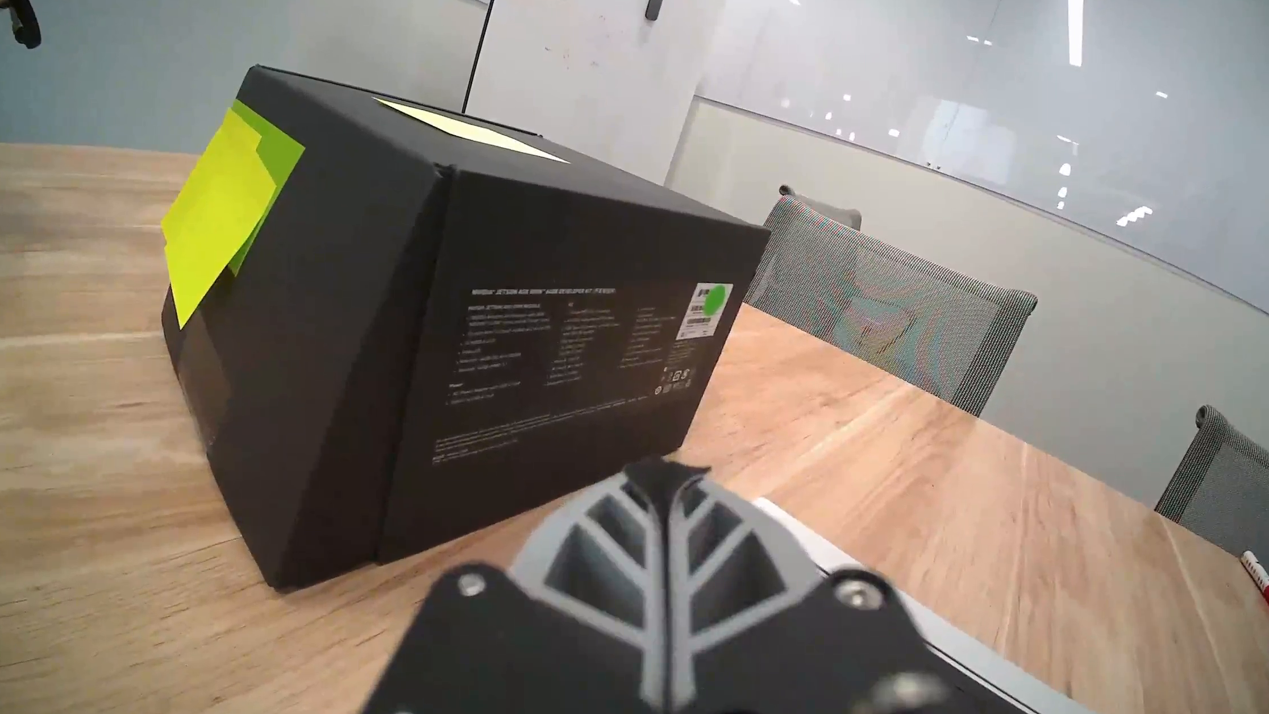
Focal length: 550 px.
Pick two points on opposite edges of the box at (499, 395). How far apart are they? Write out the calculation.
Actual size: about 25.0 cm
Edges: (208, 292), (663, 453)
Apparent size = sqrt((663 - 208)^2 + (453 - 292)^2) = 483 px
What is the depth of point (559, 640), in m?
0.065
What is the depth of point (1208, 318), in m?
1.667
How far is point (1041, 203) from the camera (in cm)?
200.7
